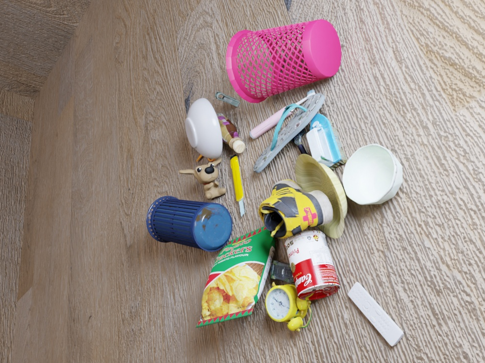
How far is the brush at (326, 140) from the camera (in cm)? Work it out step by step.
Edges: (314, 116), (334, 168)
Actual size across the line of sight ≈ 12.1 cm
Size in pixels = sqrt((334 - 314)^2 + (168 - 116)^2) = 56 px
Focal length ≈ 460 px
Distance from the camera = focal length * actual size / size in pixels = 460 * 12.1 / 56 = 99.4 cm
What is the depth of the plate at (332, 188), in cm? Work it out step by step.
Edges: (300, 154), (340, 236)
Actual size across the line of sight ≈ 18.7 cm
Size in pixels = sqrt((340 - 300)^2 + (236 - 154)^2) = 91 px
Distance from the camera = focal length * actual size / size in pixels = 460 * 18.7 / 91 = 94.5 cm
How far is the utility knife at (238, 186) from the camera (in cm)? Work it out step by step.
Edges: (233, 155), (242, 216)
Actual size across the line of sight ≈ 16.6 cm
Size in pixels = sqrt((242 - 233)^2 + (216 - 155)^2) = 62 px
Distance from the camera = focal length * actual size / size in pixels = 460 * 16.6 / 62 = 123.2 cm
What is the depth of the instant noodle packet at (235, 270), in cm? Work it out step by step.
Edges: (265, 227), (196, 326)
Actual size across the line of sight ≈ 28.4 cm
Size in pixels = sqrt((265 - 196)^2 + (326 - 227)^2) = 121 px
Distance from the camera = focal length * actual size / size in pixels = 460 * 28.4 / 121 = 108.0 cm
